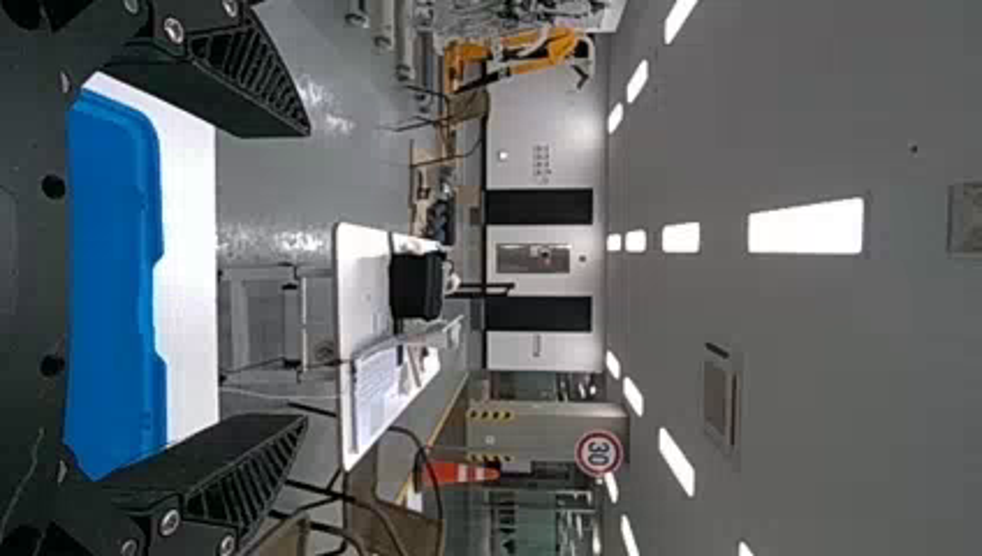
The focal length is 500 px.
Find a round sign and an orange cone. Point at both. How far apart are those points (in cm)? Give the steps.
Round sign: pixel (598, 445), depth ≈ 512.3 cm
Orange cone: pixel (455, 473), depth ≈ 490.4 cm
Offset across the image ≈ 146.7 cm
Depth offset = 512.3 − 490.4 = 21.9 cm
Total distance = √(offset across the image² + depth offset²) = √(146.7² + 21.9²) = 148.3 cm
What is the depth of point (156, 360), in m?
0.421
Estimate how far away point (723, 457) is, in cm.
403.3
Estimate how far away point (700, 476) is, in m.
4.541
